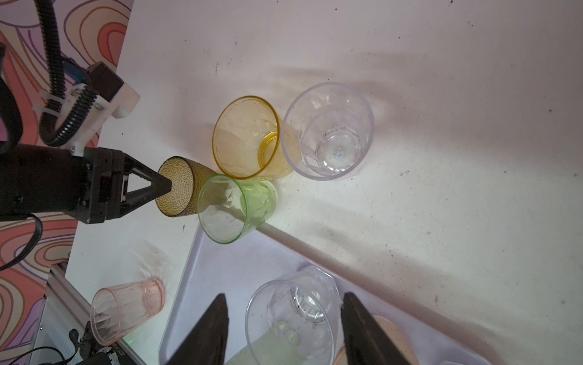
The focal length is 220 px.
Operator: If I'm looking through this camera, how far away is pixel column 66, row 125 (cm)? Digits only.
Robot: 18.6
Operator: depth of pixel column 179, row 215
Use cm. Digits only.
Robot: 26.7
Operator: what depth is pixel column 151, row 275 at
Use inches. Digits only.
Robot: 14.8
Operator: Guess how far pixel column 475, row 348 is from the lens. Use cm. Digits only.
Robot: 21.3
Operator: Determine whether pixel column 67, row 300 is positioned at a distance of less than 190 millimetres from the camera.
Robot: No
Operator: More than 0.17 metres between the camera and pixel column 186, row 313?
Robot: Yes
